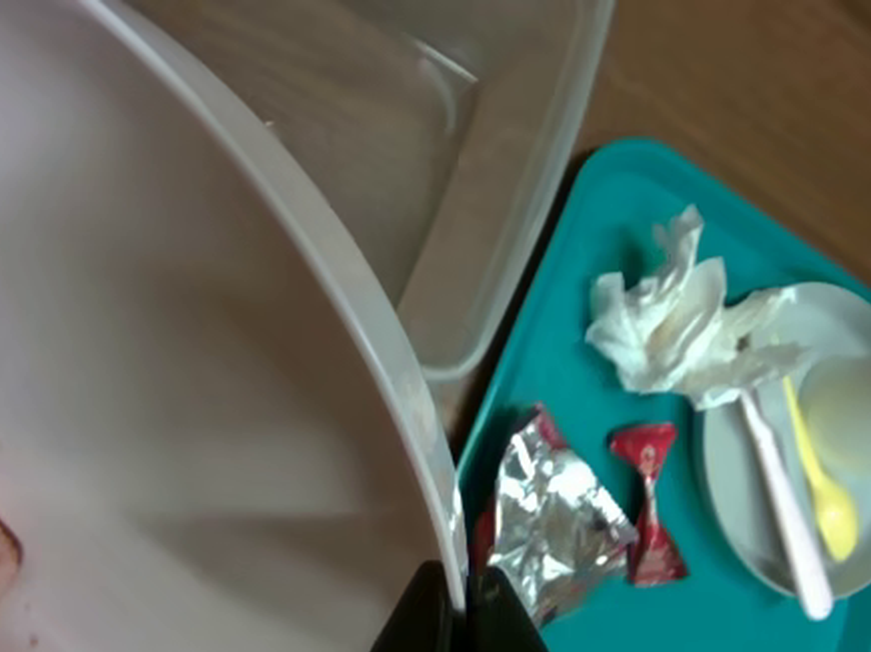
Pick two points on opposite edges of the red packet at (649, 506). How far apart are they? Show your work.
Physical size ≈ 8.3 cm
Endpoints: (642, 427), (656, 584)
Size in the image = √((656 − 642)² + (584 − 427)²) = 158 px
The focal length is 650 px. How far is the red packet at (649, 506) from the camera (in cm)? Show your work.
Depth = focal length × physical size ÷ size in the image = 650 × 8.3 ÷ 158 = 34.1 cm
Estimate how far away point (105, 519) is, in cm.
13.7
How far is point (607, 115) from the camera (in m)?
0.365
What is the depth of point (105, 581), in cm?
14.1
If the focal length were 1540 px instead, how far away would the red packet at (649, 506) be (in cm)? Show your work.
Depth = focal length × physical size ÷ size in the image = 1540 × 8.3 ÷ 158 = 80.9 cm
